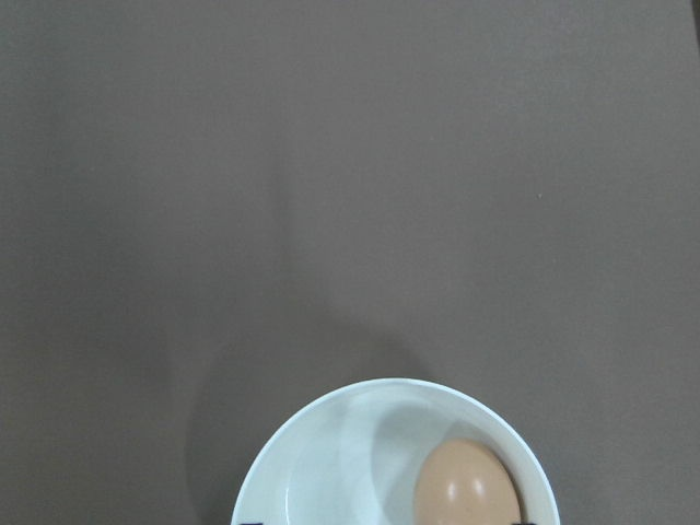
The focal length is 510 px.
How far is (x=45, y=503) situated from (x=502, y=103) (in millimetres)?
278

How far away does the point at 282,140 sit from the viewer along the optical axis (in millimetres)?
240

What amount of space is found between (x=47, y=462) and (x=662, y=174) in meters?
0.32

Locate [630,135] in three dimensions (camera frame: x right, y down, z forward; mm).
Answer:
(137, -64, 248)

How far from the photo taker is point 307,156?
0.786 ft

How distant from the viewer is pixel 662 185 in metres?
0.25

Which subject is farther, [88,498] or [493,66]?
[493,66]

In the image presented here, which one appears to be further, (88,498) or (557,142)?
(557,142)

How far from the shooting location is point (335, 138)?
9.48 inches

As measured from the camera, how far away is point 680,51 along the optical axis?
0.25 meters

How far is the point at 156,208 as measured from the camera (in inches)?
9.22

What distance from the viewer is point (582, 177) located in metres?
0.24

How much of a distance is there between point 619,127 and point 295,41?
0.16 metres

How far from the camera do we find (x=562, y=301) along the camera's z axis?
0.790 feet

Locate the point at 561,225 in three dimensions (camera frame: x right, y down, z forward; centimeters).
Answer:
(10.1, -1.9, 24.3)

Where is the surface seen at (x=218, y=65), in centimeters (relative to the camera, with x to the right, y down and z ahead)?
(-6.3, -9.5, 24.1)

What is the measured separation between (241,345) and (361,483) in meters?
0.08

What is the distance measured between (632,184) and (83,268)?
26.1 centimetres

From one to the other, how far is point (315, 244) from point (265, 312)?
0.04m

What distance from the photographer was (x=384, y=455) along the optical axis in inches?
9.00
